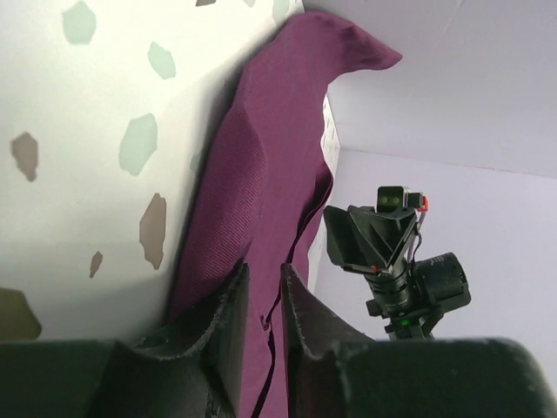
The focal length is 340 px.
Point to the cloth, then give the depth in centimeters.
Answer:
(261, 165), 12.1 centimeters

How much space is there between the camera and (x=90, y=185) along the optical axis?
64 millimetres

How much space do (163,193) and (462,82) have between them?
28.7 cm

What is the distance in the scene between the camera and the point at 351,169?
30.80 inches

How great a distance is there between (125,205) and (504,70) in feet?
0.94

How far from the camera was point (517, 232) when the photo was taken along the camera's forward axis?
712 mm

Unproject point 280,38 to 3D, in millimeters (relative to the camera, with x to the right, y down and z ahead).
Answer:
(-2, -75, 146)

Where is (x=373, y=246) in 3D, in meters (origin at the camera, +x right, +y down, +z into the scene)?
(0.100, 0.039, 0.377)

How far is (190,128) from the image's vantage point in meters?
0.10

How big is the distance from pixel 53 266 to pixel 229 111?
7.3 centimetres

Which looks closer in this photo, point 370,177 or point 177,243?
point 177,243

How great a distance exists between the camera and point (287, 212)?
0.800ft

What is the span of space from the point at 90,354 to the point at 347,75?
1.087 ft

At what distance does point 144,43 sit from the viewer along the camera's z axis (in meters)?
0.07

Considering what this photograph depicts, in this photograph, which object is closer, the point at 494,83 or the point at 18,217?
the point at 18,217

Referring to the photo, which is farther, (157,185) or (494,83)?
(494,83)

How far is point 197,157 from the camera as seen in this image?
10.5 centimetres

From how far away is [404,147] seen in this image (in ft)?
2.08
